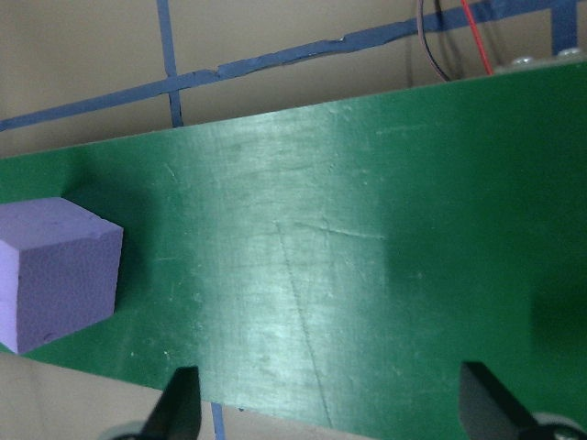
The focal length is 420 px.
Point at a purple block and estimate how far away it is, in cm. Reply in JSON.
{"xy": [55, 275], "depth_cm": 22.1}
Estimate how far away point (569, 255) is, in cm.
14.4
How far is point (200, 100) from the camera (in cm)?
29.1
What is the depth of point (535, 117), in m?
0.141
